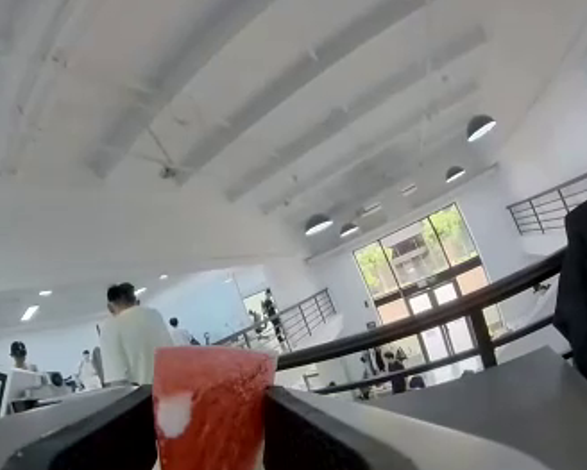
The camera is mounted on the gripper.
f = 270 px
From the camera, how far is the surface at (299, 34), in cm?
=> 251.6 cm
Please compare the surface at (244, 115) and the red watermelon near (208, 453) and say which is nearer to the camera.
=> the red watermelon near (208, 453)
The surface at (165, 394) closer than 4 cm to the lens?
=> no
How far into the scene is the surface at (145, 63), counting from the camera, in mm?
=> 1948 mm
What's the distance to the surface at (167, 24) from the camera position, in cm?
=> 176.6 cm
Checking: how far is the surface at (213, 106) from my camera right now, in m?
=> 2.800 m
